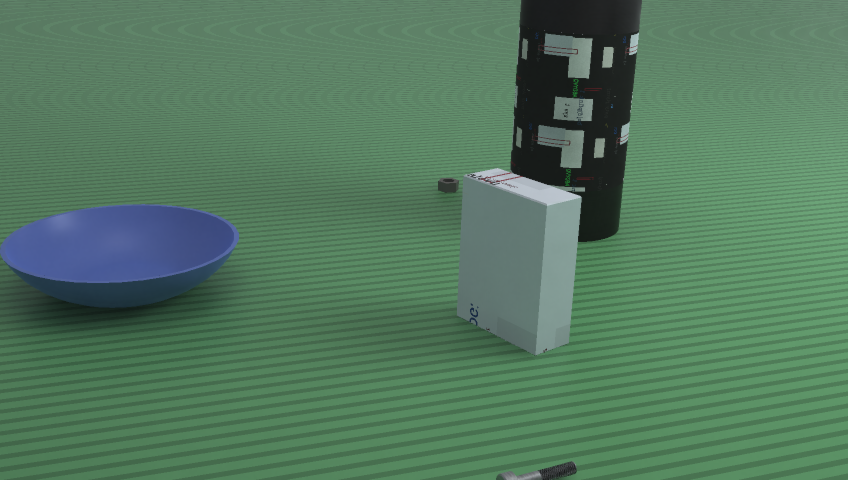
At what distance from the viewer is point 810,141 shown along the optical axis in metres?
1.093

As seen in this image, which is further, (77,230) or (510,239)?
(77,230)

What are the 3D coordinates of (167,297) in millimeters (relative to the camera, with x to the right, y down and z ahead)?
(-156, 35, 619)

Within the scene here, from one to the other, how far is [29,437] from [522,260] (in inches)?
10.72

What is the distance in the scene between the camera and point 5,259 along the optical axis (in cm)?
60.9

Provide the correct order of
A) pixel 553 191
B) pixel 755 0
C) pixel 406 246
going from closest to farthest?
pixel 553 191 < pixel 406 246 < pixel 755 0

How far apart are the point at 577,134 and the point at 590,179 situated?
0.036m

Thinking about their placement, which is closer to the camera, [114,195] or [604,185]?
[604,185]

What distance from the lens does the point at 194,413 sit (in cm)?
51.0

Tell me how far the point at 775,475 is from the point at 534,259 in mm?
170

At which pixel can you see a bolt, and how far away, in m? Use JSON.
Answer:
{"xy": [542, 473], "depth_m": 0.455}

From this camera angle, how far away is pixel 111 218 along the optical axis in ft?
2.320

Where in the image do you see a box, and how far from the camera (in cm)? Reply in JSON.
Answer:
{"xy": [518, 258], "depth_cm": 57.8}

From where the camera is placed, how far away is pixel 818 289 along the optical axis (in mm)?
694

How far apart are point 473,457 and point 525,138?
33.6 cm

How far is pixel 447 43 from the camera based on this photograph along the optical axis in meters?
1.638

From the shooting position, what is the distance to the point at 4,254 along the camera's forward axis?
61.7 centimetres

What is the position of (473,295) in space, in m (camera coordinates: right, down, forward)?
(0.030, 0.034, 0.615)

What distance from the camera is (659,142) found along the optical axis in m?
1.067
